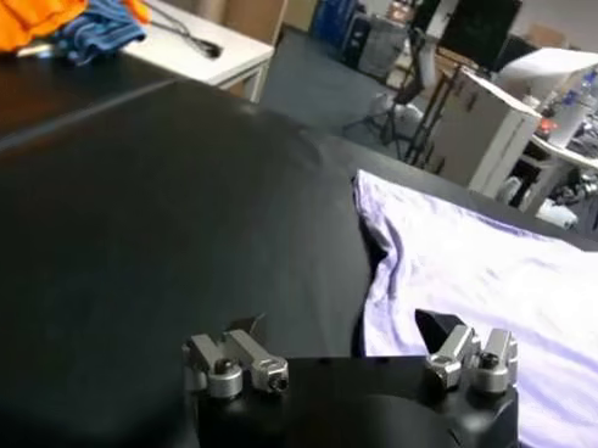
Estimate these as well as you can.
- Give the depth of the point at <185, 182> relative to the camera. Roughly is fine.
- Maybe 435 millimeters.
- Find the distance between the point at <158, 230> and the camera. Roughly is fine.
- That's 359 millimeters.
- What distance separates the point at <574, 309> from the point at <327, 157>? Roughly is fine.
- They're about 362 millimeters apart.
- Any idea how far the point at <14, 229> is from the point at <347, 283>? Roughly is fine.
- That's roughly 267 millimeters.
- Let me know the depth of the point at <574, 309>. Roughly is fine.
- It's about 414 millimeters away.
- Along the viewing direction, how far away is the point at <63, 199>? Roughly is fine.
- Maybe 361 millimeters.
